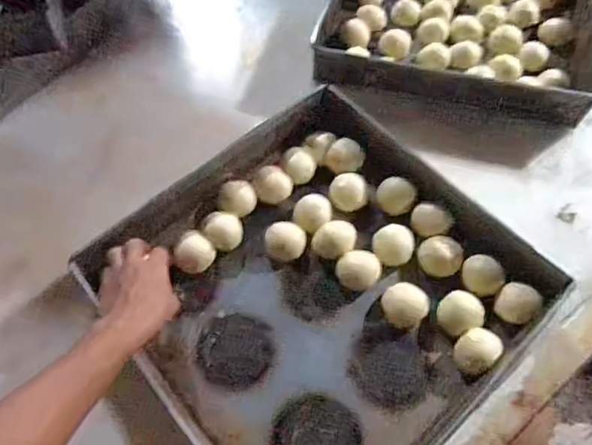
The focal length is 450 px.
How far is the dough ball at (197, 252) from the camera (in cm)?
56.1
